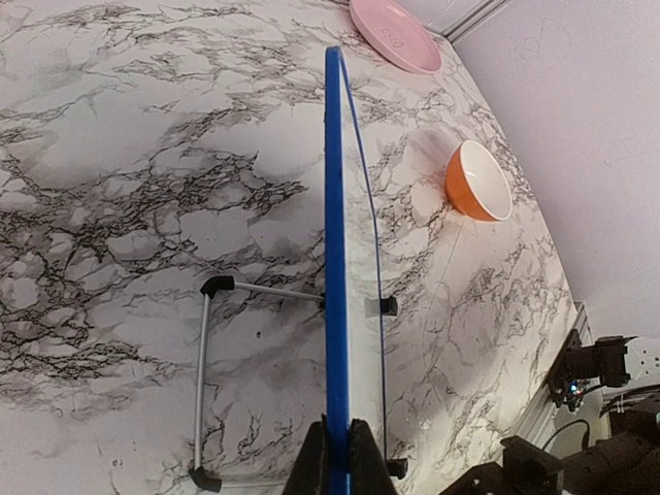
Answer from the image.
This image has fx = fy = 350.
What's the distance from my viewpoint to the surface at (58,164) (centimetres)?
20.0cm

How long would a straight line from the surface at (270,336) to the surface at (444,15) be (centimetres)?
77.9cm

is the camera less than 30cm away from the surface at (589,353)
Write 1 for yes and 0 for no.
0

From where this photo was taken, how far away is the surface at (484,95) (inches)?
28.9in

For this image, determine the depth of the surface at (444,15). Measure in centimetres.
64.3cm

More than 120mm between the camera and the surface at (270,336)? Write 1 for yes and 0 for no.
1

